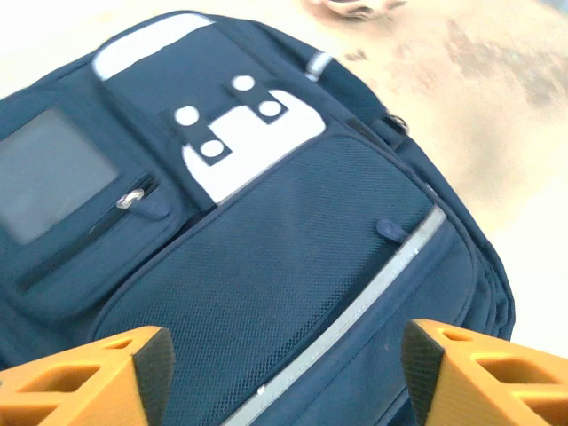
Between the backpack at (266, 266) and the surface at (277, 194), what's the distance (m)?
0.051m
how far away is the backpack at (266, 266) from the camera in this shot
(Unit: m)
0.220m
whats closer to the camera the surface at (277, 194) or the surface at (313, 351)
the surface at (313, 351)
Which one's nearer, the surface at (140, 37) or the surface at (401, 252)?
the surface at (401, 252)
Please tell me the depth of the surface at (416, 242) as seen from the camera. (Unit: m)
0.228m
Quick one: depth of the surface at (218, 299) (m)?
0.210m
